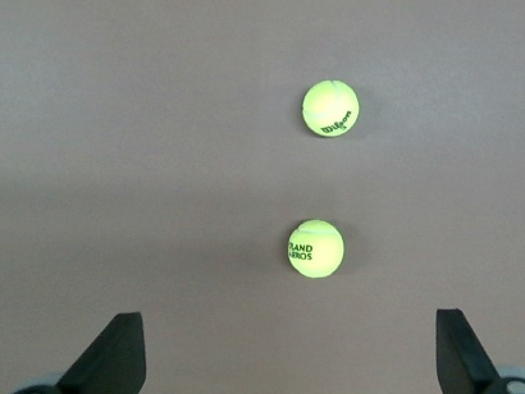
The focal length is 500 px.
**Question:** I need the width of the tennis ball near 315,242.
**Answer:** It measures about 2.6 inches.

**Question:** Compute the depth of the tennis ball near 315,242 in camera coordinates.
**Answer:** It's roughly 22.8 inches from the lens.

